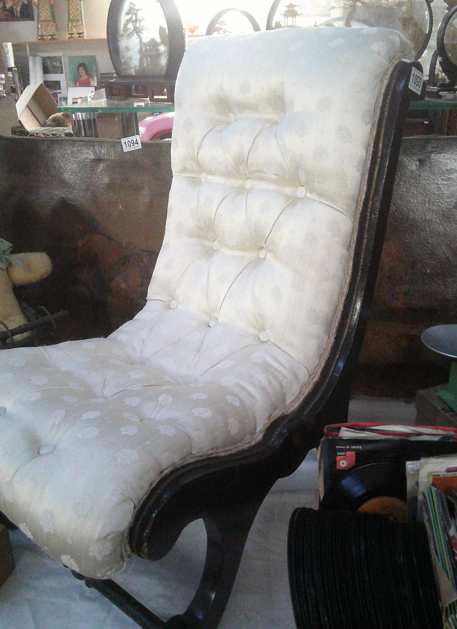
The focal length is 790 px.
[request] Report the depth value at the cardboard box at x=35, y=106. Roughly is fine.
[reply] 7 ft.
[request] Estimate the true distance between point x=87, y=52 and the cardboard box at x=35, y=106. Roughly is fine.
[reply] 2 ft.
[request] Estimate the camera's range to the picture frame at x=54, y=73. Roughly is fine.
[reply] 9 ft.
